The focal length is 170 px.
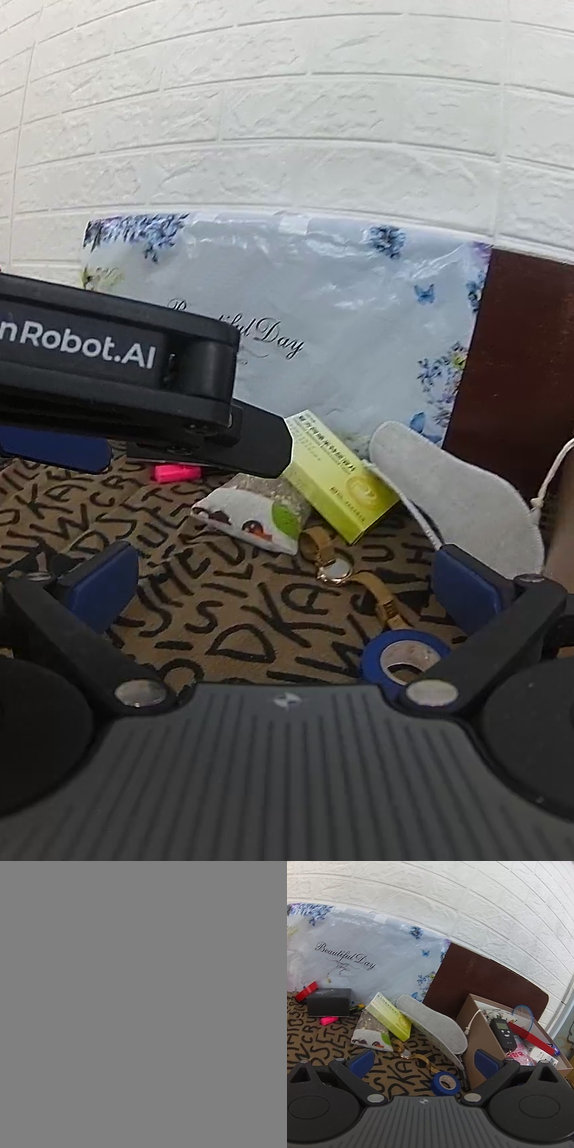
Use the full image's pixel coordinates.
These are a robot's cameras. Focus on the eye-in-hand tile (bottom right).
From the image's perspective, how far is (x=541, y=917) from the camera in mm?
431

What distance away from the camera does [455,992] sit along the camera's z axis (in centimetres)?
46.0

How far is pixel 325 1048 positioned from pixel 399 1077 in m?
0.150

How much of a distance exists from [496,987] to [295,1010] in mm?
553

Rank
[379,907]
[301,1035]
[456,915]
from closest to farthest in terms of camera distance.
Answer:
[301,1035]
[379,907]
[456,915]

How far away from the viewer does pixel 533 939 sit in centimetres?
46.7

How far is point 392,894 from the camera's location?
33.4 cm

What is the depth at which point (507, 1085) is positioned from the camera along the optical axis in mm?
74

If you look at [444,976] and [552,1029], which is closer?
[444,976]

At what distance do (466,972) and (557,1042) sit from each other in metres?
0.856

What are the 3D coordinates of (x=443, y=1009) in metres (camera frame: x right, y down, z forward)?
(0.038, 0.013, 0.477)

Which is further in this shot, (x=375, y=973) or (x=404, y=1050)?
(x=375, y=973)

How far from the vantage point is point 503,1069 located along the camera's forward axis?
0.270ft

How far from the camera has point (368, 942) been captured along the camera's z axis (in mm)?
353

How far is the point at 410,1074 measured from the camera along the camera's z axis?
29.4cm

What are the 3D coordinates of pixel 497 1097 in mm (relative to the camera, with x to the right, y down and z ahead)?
(29, 39, 57)

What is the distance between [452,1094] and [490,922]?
0.452 metres
